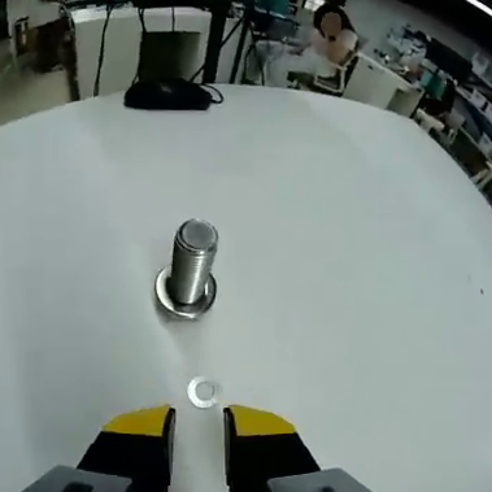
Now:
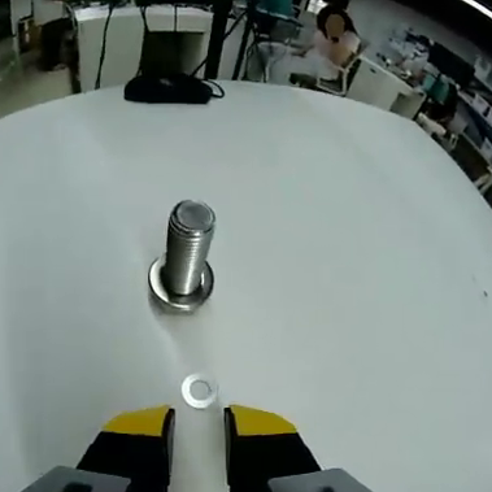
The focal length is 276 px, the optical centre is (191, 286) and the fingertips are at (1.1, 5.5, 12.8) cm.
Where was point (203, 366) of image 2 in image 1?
[206, 369]
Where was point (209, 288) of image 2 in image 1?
[212, 297]
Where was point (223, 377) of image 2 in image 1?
[226, 378]
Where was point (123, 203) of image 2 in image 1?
[127, 212]
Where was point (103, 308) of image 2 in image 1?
[109, 315]
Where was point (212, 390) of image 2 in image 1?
[216, 391]
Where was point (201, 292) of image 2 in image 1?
[205, 301]
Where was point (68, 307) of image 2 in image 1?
[75, 313]
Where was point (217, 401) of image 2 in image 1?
[219, 402]
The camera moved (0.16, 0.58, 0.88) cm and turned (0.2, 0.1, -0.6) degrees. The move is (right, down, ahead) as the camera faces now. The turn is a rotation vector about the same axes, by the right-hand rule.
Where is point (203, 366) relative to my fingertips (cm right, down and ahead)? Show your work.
Match in image 1: (206, 369)
Lens distortion: small
With the camera's turn undone = (206, 369) rotated by (-0.2, -0.1, 0.6) degrees = (205, 370)
Parallax in y = 370 - 366 = 4 px, too small to triangulate
Estimated depth: about 14.6 cm
Right of the camera: about 0.6 cm
Down from the camera: about 4.4 cm
From the fingertips = (right, down, depth) - fingertips = (0.6, 4.4, 14.6) - (1.1, 5.5, 12.8) = (-0.5, -1.1, 1.8) cm
Is that point where the fingertips would close? no
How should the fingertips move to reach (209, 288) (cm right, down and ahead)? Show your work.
Match in image 1: (212, 297)
Lens distortion: small
With the camera's turn undone = (212, 297) rotated by (-0.2, -0.1, 0.6) degrees = (211, 298)
Parallax in y = 298 - 288 = 10 px
Pixels from centre = 298 - 286 = 12 px
Depth = (focal length * move down - pixels from centre * move ahead) / parallax = (276 * 0.58 - 12 * 0.88) / 10 = (160.08 - 10.56) / 10 = 149.52 / 10 = 15.0 cm
Right of the camera = (x - centre x) * depth / focal length = (209 - 191) * 15.0 / 276 = 1.0 cm
Down from the camera = (y - centre y) * depth / focal length = (288 - 286) * 15.0 / 276 = 0.1 cm
From the fingertips = (right, down, depth) - fingertips = (1.0, 0.1, 15.0) - (1.1, 5.5, 12.8) = (-0.1, -5.4, 2.2) cm
Is that point where the fingertips would close? no
